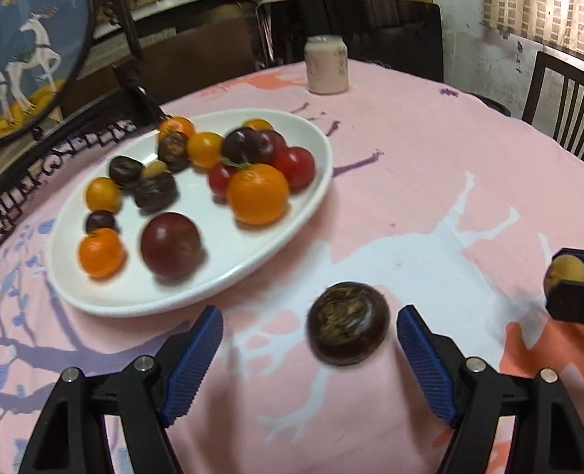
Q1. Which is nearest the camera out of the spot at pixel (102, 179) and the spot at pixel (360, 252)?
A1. spot at pixel (360, 252)

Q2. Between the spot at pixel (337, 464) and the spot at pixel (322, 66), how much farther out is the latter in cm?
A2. 26.2

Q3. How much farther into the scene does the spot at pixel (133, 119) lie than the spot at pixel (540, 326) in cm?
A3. 27.2

